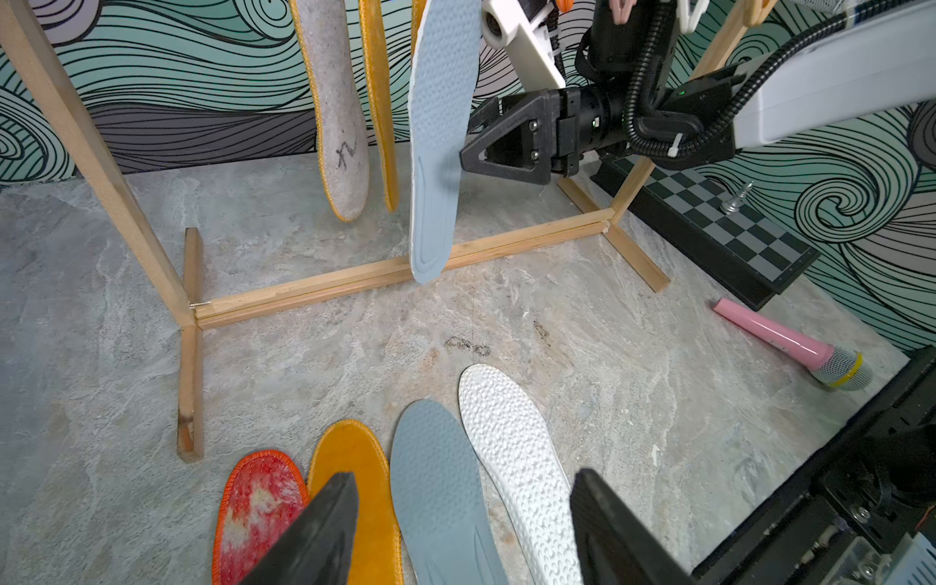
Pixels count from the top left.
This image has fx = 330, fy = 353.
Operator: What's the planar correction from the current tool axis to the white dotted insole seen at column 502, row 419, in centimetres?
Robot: right 4.2 and down 17.5
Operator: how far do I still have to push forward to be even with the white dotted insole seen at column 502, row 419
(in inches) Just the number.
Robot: 7.6
